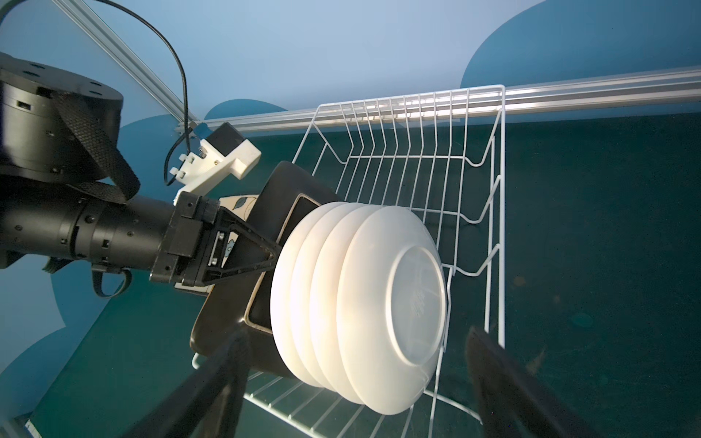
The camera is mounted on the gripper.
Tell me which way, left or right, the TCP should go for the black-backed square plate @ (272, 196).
left
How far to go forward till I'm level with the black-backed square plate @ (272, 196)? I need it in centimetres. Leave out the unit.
18.2
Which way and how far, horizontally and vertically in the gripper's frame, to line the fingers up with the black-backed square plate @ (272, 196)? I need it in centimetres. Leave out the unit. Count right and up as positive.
[-8.8, -2.6]
